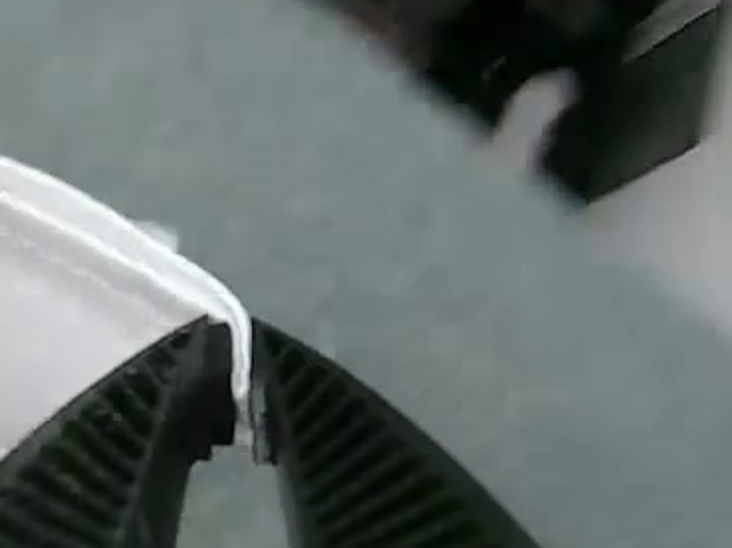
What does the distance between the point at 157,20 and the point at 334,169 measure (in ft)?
0.416

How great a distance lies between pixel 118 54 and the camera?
459mm

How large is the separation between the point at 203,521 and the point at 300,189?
0.600ft

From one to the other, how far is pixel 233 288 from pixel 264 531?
0.380 feet

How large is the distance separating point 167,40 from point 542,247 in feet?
0.827

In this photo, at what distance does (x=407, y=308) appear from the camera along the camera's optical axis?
1.609 feet

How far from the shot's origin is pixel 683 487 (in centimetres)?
53.9

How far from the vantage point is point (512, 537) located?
0.314 ft

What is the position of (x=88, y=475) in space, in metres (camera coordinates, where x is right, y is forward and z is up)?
(-0.031, 0.099, -0.023)

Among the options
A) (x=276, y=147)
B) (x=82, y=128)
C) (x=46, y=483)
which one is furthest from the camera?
(x=276, y=147)

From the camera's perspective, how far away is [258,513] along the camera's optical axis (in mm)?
408

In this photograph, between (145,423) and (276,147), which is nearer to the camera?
(145,423)

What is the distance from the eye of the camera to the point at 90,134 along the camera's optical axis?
17.12 inches

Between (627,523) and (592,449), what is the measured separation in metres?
0.042

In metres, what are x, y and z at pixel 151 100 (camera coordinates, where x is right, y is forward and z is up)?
(-0.112, 0.460, 0.091)

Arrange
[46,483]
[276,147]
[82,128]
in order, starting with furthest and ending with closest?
[276,147] → [82,128] → [46,483]

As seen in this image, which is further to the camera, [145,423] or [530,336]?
[530,336]

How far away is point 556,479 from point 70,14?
13.99 inches

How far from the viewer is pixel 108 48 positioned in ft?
1.503

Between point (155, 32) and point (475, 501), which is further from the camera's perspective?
point (155, 32)

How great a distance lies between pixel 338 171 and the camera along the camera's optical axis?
1.645ft

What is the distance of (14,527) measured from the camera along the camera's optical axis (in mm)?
91

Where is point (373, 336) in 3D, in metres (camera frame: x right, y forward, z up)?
(0.004, 0.474, -0.033)
